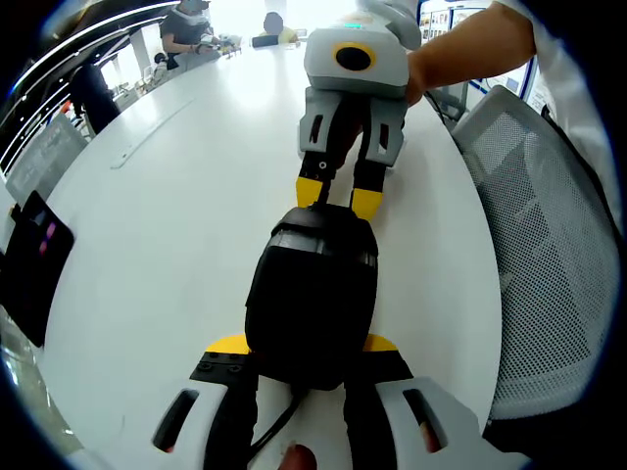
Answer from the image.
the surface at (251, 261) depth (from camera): 16.8cm
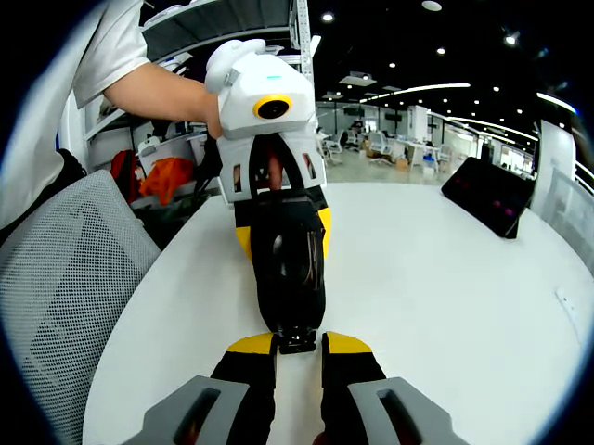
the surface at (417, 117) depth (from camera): 367.3cm
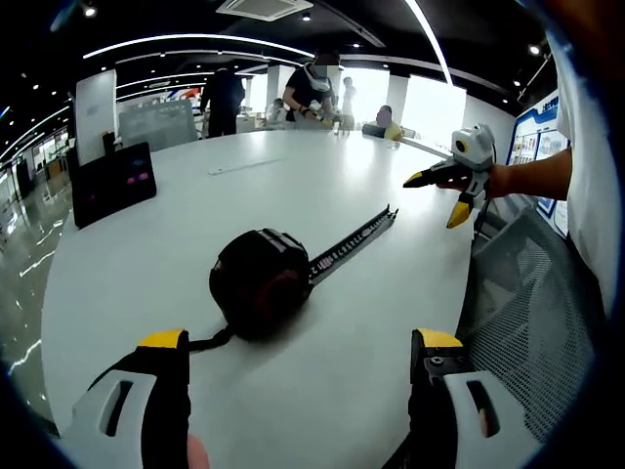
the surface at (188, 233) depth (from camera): 29.1cm
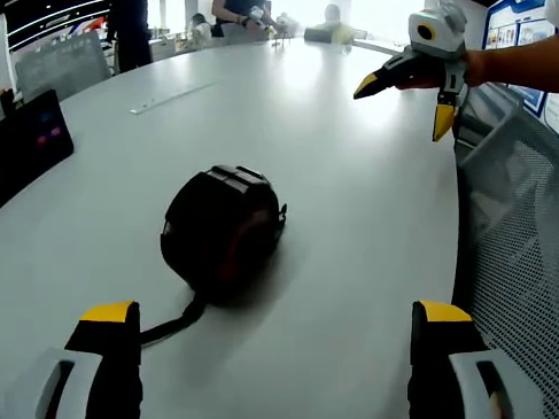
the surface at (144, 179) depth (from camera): 28.0cm
